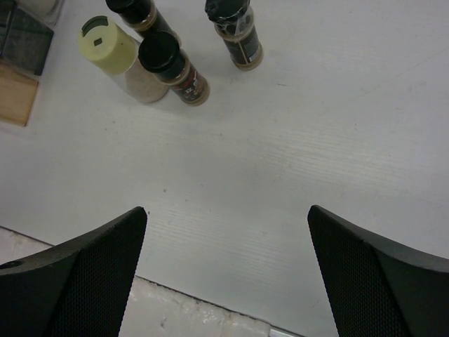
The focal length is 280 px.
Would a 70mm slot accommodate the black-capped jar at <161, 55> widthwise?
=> yes
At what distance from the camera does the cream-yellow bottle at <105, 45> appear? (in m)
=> Approximately 0.262m.
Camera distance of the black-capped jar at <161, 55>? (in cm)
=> The black-capped jar at <161, 55> sits about 24.8cm away.
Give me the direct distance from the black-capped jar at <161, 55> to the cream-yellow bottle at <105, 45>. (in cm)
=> About 6.2cm.
